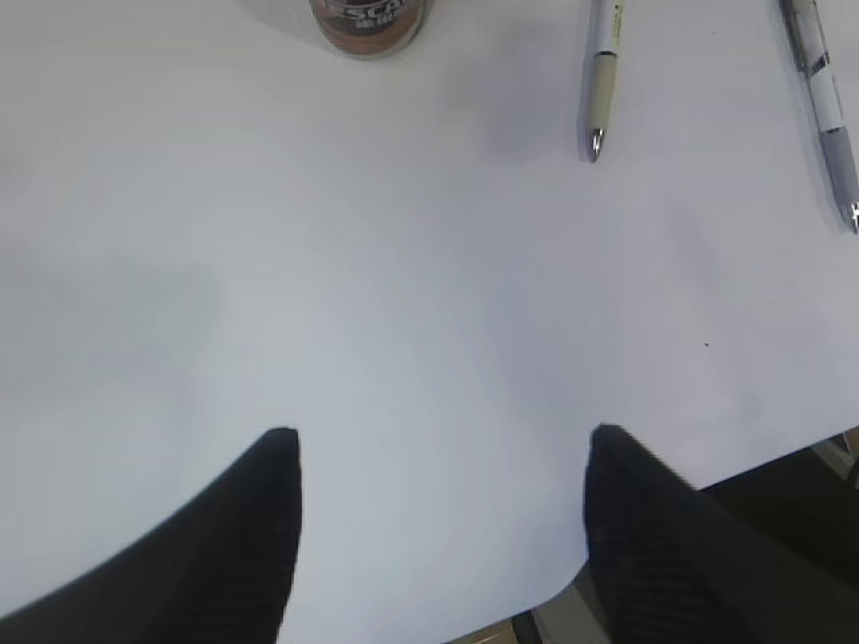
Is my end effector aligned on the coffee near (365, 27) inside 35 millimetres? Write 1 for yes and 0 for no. 0
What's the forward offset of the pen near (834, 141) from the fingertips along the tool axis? 10 inches
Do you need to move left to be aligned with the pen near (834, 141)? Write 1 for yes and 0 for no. 0
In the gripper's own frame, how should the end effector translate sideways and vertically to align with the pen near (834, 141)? 8 inches right and 1 inch up
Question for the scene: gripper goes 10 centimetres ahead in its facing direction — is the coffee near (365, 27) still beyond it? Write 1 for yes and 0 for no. 1
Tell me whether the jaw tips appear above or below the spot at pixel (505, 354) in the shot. below
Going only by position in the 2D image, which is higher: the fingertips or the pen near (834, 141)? the pen near (834, 141)
